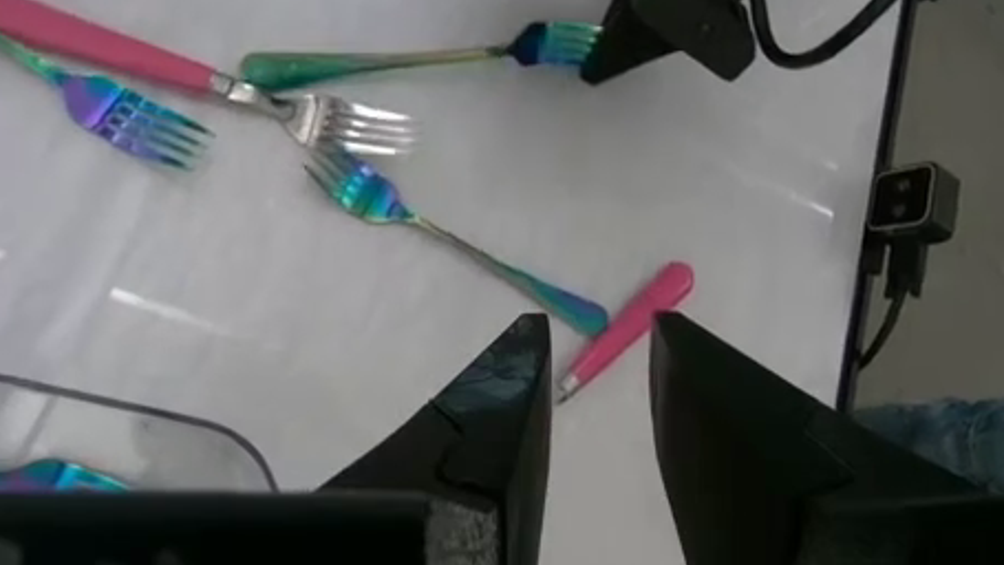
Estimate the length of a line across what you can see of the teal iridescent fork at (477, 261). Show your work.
Physical span ≈ 17.2 cm
Opposite edges: (312, 159), (597, 335)
Span in pixels = sqrt((597 - 312)^2 + (335 - 159)^2) = 335 px
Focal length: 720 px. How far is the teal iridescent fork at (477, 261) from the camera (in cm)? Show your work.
Distance = focal length * physical span / span in pixels = 720 * 17.2 / 335 = 37.0 cm
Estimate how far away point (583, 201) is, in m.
0.397
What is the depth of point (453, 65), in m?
0.381
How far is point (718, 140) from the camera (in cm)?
44.0
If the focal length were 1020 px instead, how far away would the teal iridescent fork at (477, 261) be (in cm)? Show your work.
Distance = focal length * physical span / span in pixels = 1020 * 17.2 / 335 = 52.4 cm
